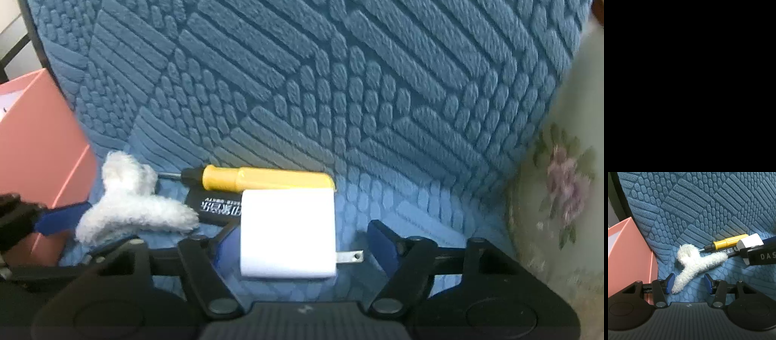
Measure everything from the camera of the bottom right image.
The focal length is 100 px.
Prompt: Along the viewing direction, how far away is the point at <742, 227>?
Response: 0.192 m

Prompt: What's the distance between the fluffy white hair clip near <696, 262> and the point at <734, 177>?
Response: 0.166 m

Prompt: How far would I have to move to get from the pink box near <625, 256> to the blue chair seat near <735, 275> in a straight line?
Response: 0.184 m

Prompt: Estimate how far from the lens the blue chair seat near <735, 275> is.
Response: 0.168 m

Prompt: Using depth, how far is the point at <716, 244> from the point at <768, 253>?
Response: 0.119 m

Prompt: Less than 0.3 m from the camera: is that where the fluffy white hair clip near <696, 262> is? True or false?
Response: true

